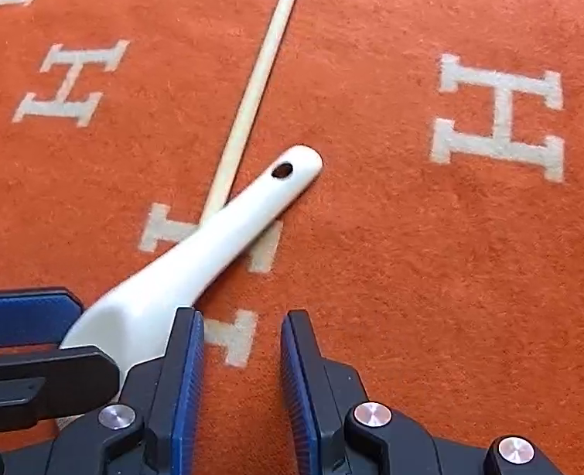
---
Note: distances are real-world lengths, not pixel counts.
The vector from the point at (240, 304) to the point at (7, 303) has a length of 0.072 metres.
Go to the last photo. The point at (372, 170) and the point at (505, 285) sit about 0.054 metres from each other.
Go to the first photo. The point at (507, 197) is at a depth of 0.136 metres.
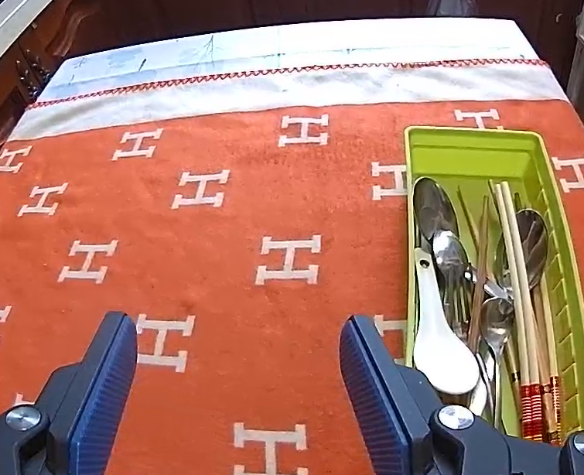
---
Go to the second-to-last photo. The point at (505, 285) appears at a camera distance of 0.128 metres.
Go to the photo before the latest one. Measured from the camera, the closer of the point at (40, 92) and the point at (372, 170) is the point at (372, 170).
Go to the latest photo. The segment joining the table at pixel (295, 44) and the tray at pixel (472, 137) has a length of 0.292 metres.
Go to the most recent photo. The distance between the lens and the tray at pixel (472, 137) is 0.365 metres.
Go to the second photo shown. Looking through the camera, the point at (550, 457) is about 0.074 metres away.
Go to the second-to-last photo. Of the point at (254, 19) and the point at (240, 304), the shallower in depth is the point at (240, 304).
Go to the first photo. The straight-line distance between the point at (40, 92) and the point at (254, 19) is 0.101 metres.
